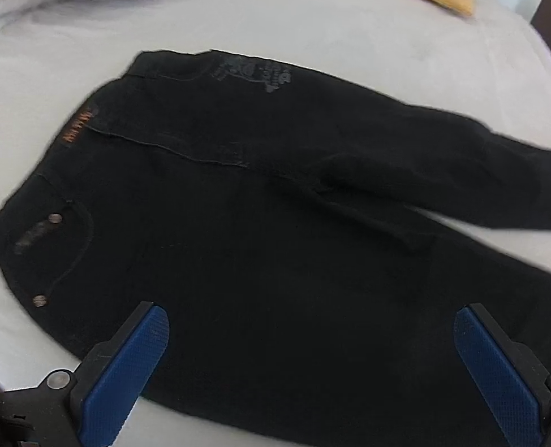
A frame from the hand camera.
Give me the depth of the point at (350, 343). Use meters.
0.289 m
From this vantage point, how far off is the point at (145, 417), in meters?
0.240 m
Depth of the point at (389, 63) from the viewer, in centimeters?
60.2 cm
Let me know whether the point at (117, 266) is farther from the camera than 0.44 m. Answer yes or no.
no
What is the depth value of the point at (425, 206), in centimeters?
38.9 cm
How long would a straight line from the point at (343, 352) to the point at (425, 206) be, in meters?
0.207 m
